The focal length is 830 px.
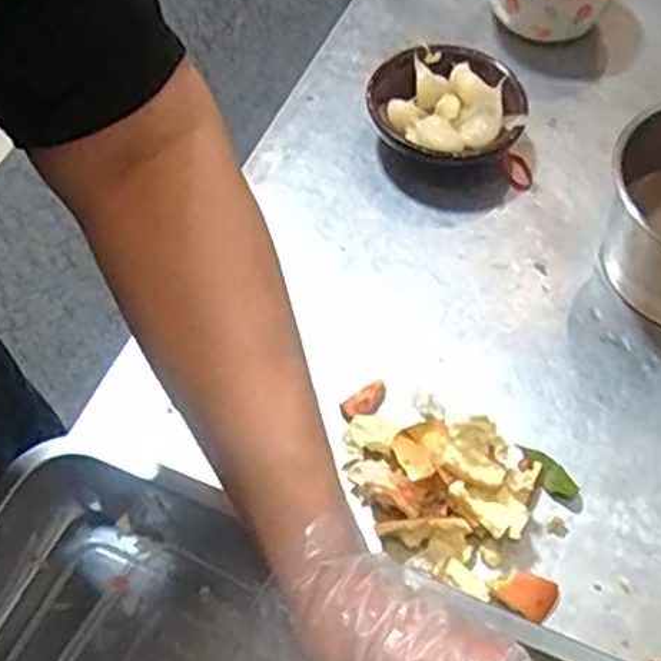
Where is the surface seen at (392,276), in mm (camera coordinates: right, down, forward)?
(45, -38, 593)

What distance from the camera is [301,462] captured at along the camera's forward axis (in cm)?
33.2

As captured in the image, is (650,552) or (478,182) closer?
(650,552)

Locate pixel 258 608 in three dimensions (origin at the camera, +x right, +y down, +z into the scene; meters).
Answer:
(-0.029, 0.110, 0.321)

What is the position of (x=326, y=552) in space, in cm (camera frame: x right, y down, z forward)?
(-0.1, 8.9, 32.4)

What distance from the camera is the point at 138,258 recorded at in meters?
0.344

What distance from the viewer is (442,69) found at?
0.668 metres

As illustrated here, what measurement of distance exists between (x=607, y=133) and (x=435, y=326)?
244 mm

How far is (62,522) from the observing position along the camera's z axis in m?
0.474

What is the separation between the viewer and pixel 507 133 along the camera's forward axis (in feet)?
2.072

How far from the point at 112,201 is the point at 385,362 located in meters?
0.248

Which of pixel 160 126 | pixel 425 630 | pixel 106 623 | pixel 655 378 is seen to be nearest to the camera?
pixel 425 630

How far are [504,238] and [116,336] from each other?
1145mm

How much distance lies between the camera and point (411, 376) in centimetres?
53.9

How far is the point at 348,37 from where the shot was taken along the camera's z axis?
0.750 m

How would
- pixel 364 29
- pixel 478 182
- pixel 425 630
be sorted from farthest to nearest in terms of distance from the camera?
pixel 364 29, pixel 478 182, pixel 425 630

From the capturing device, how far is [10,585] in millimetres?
454

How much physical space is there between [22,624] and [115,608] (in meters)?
0.049

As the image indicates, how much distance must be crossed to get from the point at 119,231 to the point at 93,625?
22.7 cm

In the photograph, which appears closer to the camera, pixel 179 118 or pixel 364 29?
pixel 179 118

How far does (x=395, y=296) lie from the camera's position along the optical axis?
0.581m

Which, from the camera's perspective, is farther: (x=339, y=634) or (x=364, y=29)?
(x=364, y=29)

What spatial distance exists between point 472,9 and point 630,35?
0.145 m
